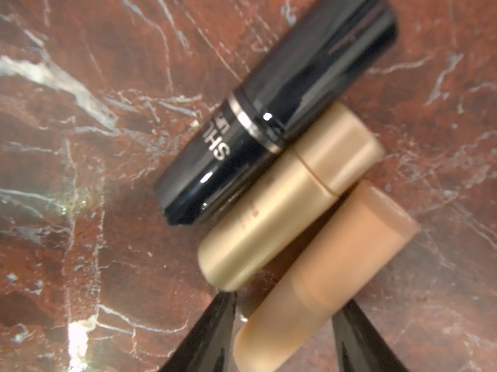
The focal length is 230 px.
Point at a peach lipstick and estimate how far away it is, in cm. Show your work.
Position in the image: (325, 273)
Endpoints: (292, 264), (341, 308)
Size in the image = √((341 − 292)² + (308 − 264)²) = 66 px
Real size ≈ 2.1 cm
Depth = focal length × real size / size in the image = 230 × 2.1 / 66 = 7.3 cm
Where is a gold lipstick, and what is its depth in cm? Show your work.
Position in the image: (288, 197)
Endpoints: (261, 176), (308, 226)
Size in the image = √((308 − 261)² + (226 − 176)²) = 69 px
Real size ≈ 1.9 cm
Depth = focal length × real size / size in the image = 230 × 1.9 / 69 = 6.3 cm
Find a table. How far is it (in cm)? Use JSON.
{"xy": [72, 145], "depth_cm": 8.2}
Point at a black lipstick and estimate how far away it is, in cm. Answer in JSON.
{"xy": [277, 99], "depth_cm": 5.5}
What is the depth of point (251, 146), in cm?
5.8
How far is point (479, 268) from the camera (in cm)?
8.6
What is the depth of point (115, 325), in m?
0.11
